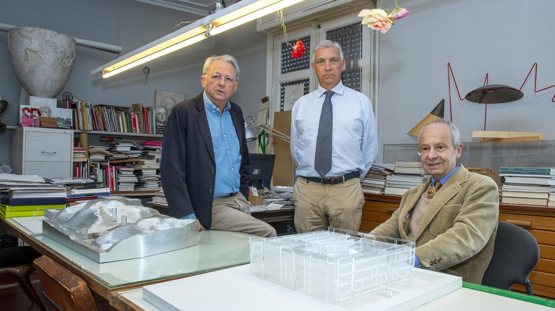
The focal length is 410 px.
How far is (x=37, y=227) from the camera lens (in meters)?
1.87

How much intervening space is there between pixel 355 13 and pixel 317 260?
13.5ft

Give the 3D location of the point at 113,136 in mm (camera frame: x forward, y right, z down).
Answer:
(5406, -2177, -251)

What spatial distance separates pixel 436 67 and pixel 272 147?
2.41 metres

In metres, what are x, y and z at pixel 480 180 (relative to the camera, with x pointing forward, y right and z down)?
(1.68, 0.84, 0.10)

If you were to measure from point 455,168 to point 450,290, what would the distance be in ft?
3.08

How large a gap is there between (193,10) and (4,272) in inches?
202

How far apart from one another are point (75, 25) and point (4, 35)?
818 millimetres

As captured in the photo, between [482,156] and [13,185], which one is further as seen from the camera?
[482,156]

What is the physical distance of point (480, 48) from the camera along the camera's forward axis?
3520mm

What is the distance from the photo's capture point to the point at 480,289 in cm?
109

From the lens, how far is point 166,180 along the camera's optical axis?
214 centimetres

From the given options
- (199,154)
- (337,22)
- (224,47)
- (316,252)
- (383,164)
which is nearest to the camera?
(316,252)

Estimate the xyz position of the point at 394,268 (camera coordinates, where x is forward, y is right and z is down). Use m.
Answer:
(0.99, 0.28, 0.28)

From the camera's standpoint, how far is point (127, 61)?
3.72 metres

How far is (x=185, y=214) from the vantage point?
2.10 meters

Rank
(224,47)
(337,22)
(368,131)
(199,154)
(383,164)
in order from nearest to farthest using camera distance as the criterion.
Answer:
(199,154) → (368,131) → (383,164) → (337,22) → (224,47)

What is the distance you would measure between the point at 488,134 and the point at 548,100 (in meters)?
0.60

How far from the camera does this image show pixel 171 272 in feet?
3.77

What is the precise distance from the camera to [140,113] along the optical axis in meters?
5.43

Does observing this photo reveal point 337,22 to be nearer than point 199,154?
No

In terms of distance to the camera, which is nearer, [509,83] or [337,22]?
[509,83]

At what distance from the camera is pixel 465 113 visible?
11.8 ft
